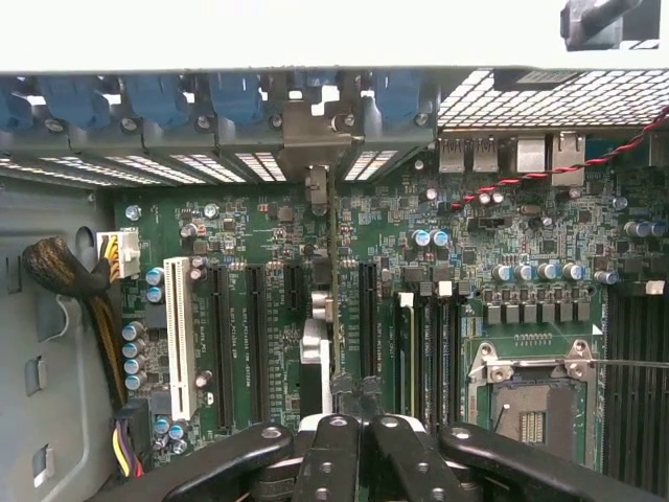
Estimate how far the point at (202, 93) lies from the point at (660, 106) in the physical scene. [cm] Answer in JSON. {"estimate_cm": 17.4}
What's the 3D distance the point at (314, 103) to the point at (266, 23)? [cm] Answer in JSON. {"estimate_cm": 4.1}
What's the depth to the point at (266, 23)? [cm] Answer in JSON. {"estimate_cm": 7.3}
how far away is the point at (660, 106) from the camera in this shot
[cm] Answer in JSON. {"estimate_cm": 16.2}
